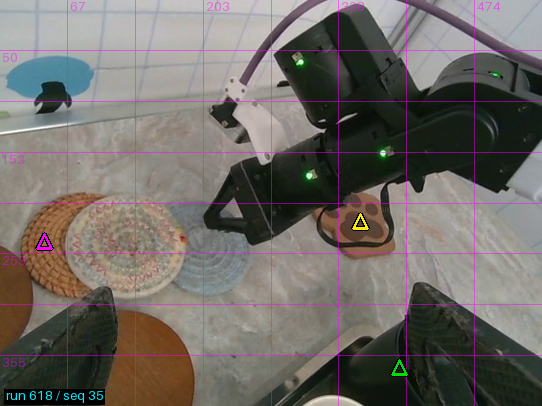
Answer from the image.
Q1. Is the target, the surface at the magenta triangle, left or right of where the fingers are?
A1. Left

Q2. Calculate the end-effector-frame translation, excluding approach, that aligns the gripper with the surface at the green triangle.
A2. 3.9 in to the right, 6.8 in down

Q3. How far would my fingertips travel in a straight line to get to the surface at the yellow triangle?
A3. Roughly 16.5 in

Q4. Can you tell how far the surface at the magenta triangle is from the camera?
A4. Roughly 12.9 in

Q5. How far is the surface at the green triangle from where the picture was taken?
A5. Roughly 10.6 in

